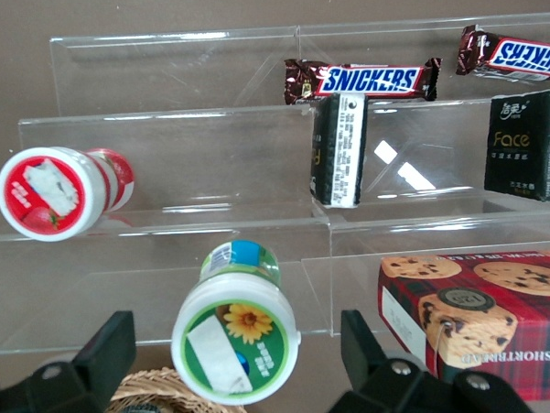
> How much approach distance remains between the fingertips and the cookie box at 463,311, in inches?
0.2 in.
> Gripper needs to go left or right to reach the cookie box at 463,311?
Right.
